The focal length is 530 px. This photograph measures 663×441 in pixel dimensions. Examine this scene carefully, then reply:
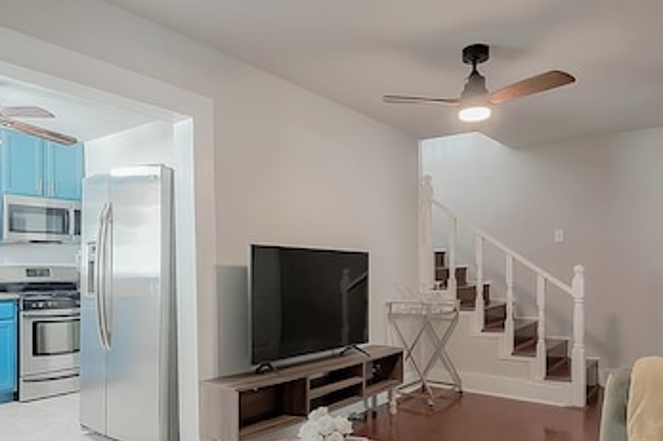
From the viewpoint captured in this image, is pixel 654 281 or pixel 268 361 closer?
pixel 268 361

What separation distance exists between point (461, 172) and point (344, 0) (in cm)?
401

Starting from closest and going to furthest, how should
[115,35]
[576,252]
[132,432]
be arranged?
[115,35], [132,432], [576,252]

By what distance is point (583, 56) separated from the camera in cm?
346

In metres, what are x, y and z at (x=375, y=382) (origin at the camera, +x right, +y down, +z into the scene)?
(0.33, 1.25, 3.98)

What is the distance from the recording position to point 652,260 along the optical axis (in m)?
5.28

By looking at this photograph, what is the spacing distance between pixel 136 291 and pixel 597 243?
4504mm

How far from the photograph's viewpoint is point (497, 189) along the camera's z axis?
6.11 meters

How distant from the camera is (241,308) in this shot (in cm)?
324

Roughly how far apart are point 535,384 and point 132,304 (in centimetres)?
349

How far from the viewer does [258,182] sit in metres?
3.46

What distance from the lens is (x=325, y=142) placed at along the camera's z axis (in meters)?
4.13

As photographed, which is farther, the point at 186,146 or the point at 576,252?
the point at 576,252

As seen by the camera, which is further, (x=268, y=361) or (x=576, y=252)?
(x=576, y=252)

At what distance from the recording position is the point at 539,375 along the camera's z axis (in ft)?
15.4

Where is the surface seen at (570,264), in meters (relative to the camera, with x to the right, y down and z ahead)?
(2.45, 0.49, 5.65)

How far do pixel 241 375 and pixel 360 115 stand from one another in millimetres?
2442

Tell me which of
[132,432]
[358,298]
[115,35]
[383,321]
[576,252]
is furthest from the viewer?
[576,252]

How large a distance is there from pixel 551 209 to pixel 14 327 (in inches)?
210

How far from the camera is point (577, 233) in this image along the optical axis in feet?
18.5

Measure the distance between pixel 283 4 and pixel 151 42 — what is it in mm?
727

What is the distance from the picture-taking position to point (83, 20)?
8.21 ft

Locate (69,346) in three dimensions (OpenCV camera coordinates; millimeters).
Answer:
(-2410, 1165, 4607)
